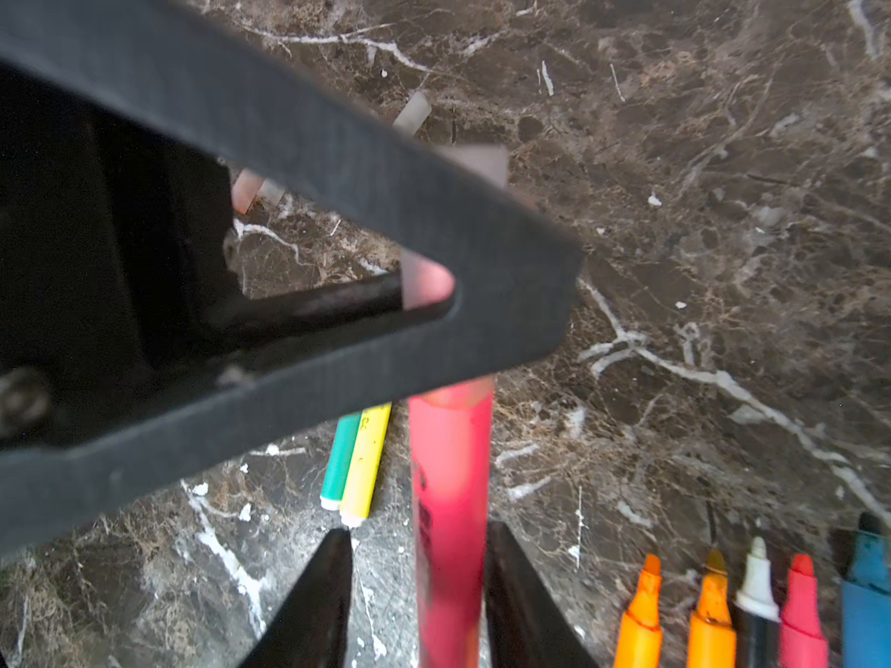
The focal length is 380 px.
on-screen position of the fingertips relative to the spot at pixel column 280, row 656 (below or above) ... above
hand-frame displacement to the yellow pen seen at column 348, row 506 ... left: 0.038 m, down: 0.082 m, forward: 0.080 m
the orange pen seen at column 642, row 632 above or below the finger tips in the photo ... below
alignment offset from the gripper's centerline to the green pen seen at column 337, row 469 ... left: 0.045 m, down: 0.071 m
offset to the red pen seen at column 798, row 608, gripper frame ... right: 0.151 m, down: 0.070 m, forward: 0.026 m
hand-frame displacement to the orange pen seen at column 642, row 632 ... right: 0.095 m, down: 0.089 m, forward: 0.027 m
